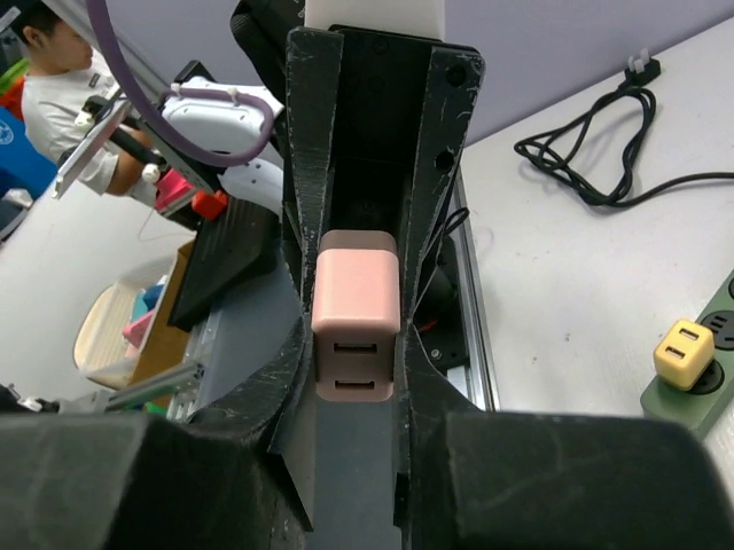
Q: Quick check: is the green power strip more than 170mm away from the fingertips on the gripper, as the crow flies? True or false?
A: true
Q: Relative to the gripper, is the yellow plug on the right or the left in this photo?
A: right
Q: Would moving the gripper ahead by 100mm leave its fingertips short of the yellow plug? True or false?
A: false
